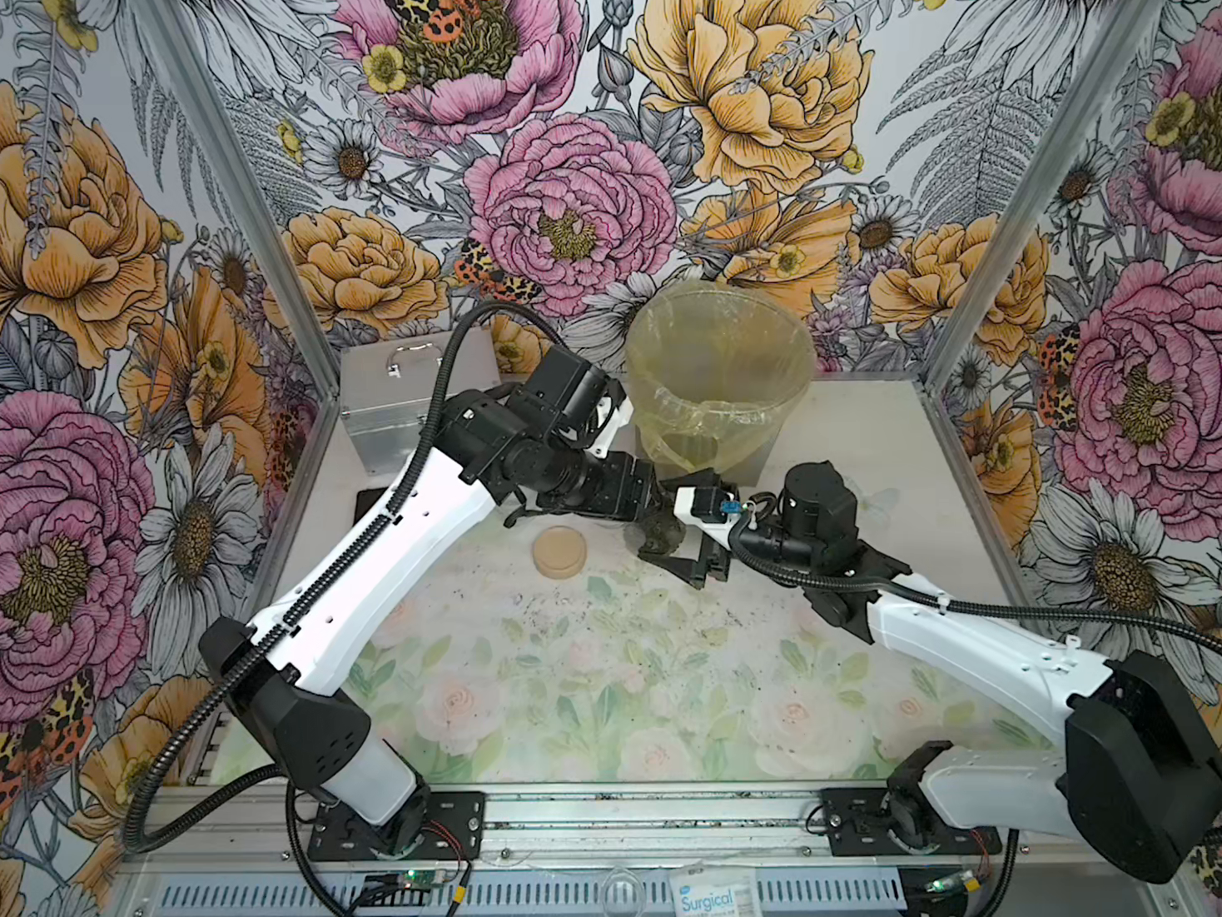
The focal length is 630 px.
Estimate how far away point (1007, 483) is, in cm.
105.6
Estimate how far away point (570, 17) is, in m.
0.811
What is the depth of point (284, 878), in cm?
72.1
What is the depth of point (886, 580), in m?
0.604
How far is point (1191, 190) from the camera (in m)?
0.730
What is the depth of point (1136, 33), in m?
0.786
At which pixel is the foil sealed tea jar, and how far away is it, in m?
(660, 538), 0.755 m
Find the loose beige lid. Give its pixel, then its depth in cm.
(558, 551), 99.6 cm
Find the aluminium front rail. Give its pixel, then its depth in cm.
(244, 826), 77.0 cm
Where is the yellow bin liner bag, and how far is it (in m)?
(717, 366), 1.023 m
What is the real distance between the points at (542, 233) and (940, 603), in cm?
79.2
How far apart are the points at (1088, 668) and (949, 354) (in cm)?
86.3
